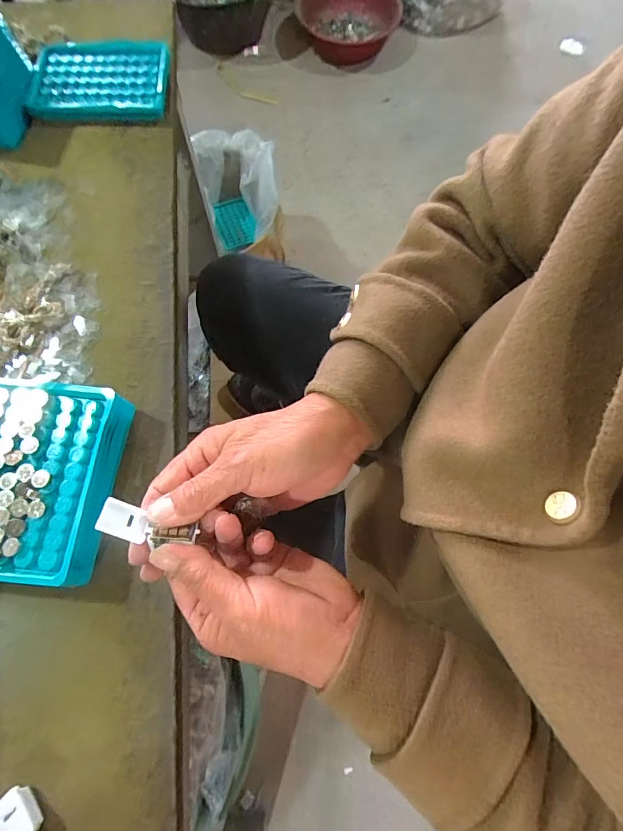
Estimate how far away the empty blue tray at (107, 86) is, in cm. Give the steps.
Opposite edges: (31, 82), (169, 82)
Real span ≈ 14.2 cm
Span in the image = 169 - 31 = 138 px
Focal length ≈ 420 px
Depth = focal length × real span / span in the image = 420 × 14.2 / 138 = 43.2 cm
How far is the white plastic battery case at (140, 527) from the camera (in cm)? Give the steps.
Opposite edges: (99, 513), (195, 543)
Real span ≈ 5.7 cm
Span in the image = √((195 - 99)² + (543 - 513)²) = 101 px
Depth = focal length × real span / span in the image = 420 × 5.7 / 101 = 23.7 cm
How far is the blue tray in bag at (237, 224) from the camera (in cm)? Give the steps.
Opposite edges: (228, 199), (243, 250)
Real span ≈ 12.7 cm
Span in the image = √((243 - 228)² + (250 - 199)²) = 53 px
Depth = focal length × real span / span in the image = 420 × 12.7 / 53 = 100.6 cm
